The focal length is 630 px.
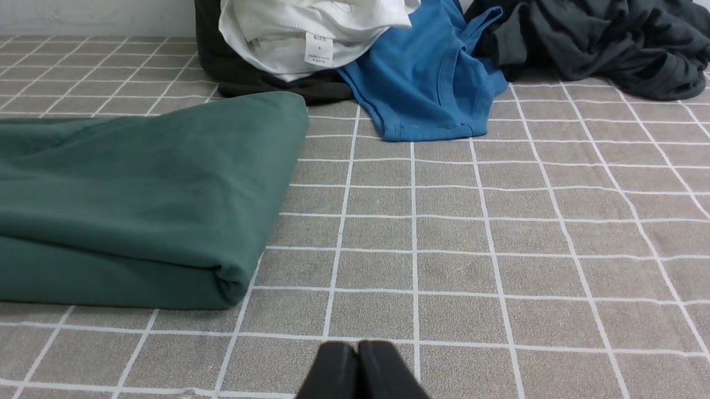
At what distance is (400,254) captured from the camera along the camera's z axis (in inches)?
15.53

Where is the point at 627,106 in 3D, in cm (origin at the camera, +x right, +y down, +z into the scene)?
(23.9, -8.1, 57.3)

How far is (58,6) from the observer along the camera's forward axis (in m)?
0.767

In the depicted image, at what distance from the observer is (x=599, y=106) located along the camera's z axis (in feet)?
1.884

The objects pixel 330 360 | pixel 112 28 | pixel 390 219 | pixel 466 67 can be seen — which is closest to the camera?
pixel 330 360

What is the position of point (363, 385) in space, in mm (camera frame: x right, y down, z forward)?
(1, 28, 96)

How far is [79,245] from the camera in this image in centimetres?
34.4

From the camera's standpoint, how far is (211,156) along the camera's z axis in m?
0.398

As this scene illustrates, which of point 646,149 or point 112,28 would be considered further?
point 112,28

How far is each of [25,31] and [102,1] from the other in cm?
12.3

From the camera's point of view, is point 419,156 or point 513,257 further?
point 419,156

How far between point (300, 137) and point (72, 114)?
0.260m

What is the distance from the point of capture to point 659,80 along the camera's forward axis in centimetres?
58.8

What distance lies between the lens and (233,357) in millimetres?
319

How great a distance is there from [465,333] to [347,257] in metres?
0.092

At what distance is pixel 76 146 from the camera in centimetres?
45.2

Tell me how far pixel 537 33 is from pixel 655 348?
0.347 metres

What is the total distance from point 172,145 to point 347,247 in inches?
5.41

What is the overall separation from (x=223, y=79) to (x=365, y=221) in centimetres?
25.6

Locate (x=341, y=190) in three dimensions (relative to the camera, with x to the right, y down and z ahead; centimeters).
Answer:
(-1.0, -0.7, 46.0)

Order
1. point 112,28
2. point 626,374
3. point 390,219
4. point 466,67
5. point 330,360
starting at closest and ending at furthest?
point 330,360
point 626,374
point 390,219
point 466,67
point 112,28

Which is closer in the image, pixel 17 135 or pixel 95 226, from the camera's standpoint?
pixel 95 226

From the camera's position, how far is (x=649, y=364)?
31.5 centimetres
